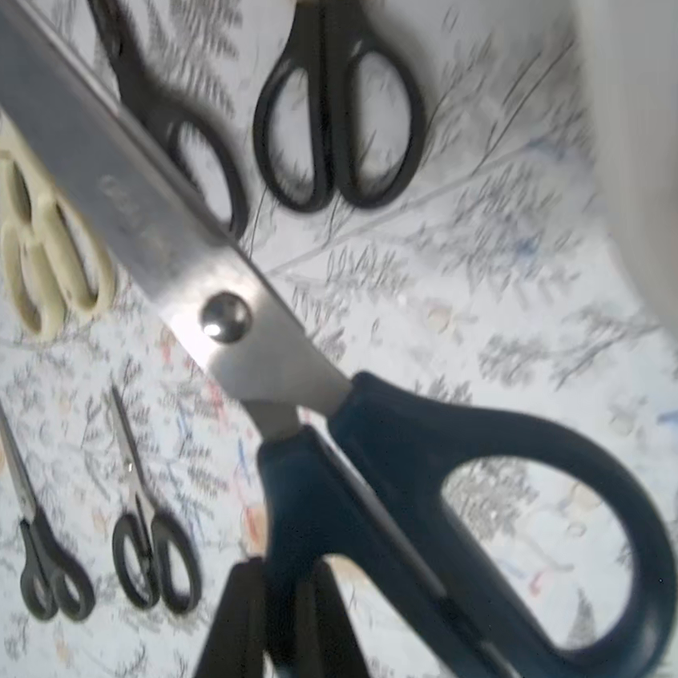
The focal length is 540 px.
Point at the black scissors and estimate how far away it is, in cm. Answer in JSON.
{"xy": [166, 117], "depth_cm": 23.5}
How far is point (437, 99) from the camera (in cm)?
18.5
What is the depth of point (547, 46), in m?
0.166
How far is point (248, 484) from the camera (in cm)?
25.8
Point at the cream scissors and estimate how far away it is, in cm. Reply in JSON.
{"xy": [54, 288], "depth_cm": 29.3}
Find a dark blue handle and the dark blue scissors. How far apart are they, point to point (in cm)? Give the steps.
Dark blue handle: at (406, 437), depth ≈ 8.3 cm
Dark blue scissors: at (374, 514), depth ≈ 8.8 cm
Difference in the image plane ≈ 1.4 cm
Depth difference = 8.8 - 8.3 = 0.5 cm
Distance = √(difference in the image plane² + depth difference²) = √(1.4² + 0.5²) = 1.5 cm
